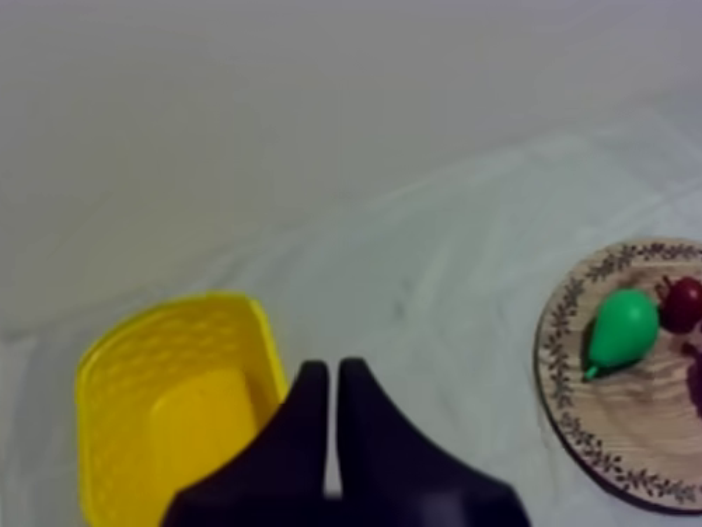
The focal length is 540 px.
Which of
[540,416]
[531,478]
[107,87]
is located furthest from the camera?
[107,87]

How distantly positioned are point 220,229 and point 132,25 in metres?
0.286

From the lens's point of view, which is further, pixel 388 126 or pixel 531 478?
pixel 388 126

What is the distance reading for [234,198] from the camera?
664 mm

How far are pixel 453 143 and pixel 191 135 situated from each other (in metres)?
0.349

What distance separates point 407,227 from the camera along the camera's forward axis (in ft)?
2.241

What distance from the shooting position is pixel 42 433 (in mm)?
556

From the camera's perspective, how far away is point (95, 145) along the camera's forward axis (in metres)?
0.560

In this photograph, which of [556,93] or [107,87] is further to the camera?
[556,93]

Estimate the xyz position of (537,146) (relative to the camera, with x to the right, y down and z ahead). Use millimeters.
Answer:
(273, -170, 745)

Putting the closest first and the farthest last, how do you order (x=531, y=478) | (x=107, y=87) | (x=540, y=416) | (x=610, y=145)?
(x=531, y=478) < (x=540, y=416) < (x=107, y=87) < (x=610, y=145)

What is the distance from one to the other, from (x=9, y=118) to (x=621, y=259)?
28.06 inches

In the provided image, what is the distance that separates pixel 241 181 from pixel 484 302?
0.323 m

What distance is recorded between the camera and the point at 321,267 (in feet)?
2.178

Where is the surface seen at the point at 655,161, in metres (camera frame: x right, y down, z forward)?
(0.442, -0.147, 0.687)

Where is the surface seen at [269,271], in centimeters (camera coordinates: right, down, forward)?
(-10.1, 1.0, 67.3)

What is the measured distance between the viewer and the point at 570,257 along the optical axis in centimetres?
60.4

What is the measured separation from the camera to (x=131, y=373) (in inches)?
20.70

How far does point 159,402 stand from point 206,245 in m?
0.223

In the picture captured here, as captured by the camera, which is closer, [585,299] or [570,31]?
[585,299]

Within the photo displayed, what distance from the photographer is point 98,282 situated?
662mm

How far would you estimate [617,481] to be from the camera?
0.411 meters

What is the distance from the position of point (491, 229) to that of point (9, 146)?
1.920 ft
